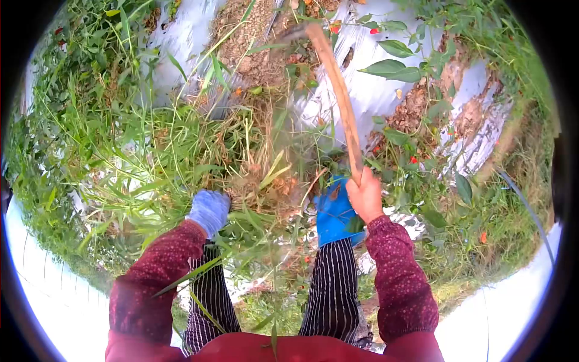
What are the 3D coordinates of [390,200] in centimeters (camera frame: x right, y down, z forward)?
(26.6, 5.2, 40.6)

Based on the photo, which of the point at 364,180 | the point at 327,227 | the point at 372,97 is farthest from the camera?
the point at 327,227

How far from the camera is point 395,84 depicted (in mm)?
374

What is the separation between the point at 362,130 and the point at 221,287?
580mm

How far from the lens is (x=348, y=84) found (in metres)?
0.416

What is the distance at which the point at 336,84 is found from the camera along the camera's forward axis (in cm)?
31.0

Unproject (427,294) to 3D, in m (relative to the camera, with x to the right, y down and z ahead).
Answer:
(0.232, 0.186, 0.187)

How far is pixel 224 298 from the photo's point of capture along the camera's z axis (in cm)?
40.0

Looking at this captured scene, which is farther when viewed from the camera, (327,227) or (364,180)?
(327,227)

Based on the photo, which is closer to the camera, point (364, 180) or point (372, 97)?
point (364, 180)

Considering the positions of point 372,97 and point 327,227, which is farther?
point 327,227

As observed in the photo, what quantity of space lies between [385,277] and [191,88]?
624 millimetres

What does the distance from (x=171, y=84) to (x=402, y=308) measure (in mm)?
708

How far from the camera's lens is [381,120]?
1.411ft

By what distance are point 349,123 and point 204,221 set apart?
36.0cm

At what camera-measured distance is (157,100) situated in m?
0.401

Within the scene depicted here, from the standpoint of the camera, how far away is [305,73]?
0.449 meters

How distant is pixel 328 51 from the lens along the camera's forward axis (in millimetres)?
285

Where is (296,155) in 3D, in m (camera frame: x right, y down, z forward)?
(0.033, -0.067, 0.509)

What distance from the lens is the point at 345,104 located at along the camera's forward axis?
325 millimetres

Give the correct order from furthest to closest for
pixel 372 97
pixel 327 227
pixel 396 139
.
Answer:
pixel 327 227, pixel 372 97, pixel 396 139

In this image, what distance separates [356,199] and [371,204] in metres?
0.040

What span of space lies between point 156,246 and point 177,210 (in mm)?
125
